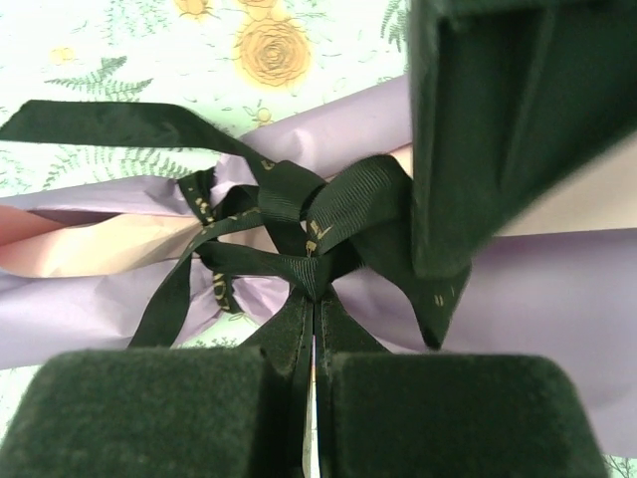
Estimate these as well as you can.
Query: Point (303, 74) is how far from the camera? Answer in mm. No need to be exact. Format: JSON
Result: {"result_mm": 236}
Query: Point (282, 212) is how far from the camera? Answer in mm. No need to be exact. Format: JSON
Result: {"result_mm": 138}
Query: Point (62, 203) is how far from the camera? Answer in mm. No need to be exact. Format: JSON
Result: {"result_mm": 179}
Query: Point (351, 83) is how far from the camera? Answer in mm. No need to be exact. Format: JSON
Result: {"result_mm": 239}
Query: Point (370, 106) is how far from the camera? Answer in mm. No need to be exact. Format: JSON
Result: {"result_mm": 189}
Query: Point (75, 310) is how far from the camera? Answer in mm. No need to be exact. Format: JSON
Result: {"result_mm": 186}
